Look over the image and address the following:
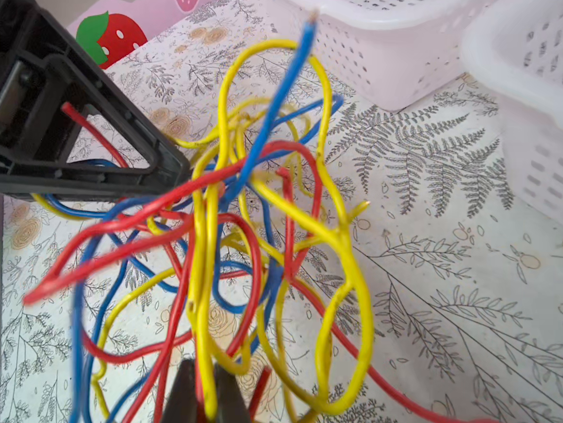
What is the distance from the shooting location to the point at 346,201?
26.8cm

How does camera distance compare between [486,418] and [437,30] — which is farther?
[437,30]

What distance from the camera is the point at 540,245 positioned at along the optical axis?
0.756 feet

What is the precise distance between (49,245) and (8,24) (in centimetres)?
26.6

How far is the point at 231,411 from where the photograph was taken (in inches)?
2.89

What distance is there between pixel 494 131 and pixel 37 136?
0.300 m

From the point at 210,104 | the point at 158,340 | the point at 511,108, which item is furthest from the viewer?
the point at 210,104

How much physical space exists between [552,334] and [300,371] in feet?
0.417

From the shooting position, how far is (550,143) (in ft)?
0.596

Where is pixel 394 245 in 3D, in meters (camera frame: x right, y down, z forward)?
(0.071, 0.020, 0.243)

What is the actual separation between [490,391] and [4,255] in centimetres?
41.3

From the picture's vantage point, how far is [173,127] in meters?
0.360

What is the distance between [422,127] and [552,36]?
0.318 ft

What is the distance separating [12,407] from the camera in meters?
0.215

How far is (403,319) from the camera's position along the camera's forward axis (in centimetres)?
21.7

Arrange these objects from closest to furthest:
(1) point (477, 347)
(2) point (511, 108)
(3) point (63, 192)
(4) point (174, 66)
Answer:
(3) point (63, 192) < (2) point (511, 108) < (1) point (477, 347) < (4) point (174, 66)

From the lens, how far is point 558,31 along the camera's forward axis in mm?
205

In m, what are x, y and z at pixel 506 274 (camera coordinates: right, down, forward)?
(0.123, 0.032, 0.224)

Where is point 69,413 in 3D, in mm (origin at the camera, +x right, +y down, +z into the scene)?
(-148, 133, 208)

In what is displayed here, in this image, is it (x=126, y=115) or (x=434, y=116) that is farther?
(x=434, y=116)

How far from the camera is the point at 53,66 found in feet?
0.349

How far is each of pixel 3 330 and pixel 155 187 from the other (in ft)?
0.853

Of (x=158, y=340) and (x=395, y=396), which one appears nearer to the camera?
(x=395, y=396)
